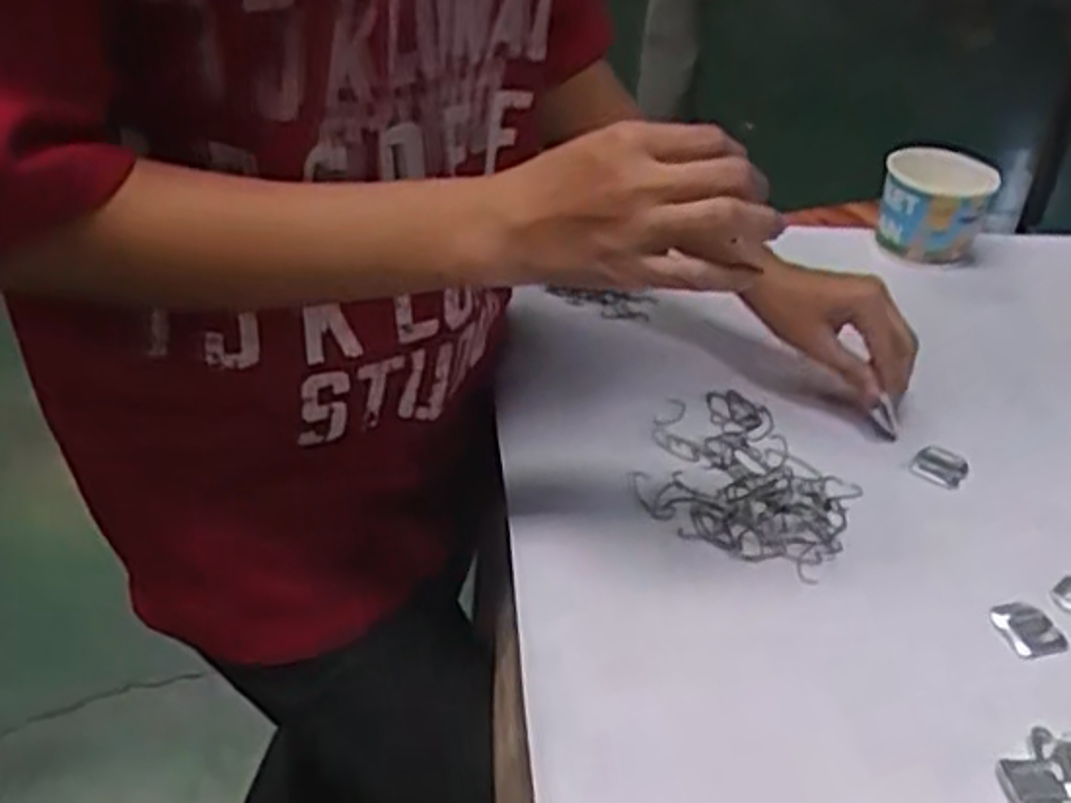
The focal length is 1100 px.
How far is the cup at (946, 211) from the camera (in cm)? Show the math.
Edge pixels: (881, 194), (997, 194)
Actual size: about 9.7 cm
Size in the image = 997 - 881 = 116 px
Depth = focal length * actual size / size in the image = 1100 * 9.7 / 116 = 92.0 cm
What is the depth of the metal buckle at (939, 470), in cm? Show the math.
Edge pixels: (915, 453), (965, 478)
Actual size: about 3.5 cm
Size in the image = sqrt((965 - 915)^2 + (478 - 453)^2) = 56 px
Depth = focal length * actual size / size in the image = 1100 * 3.5 / 56 = 68.8 cm
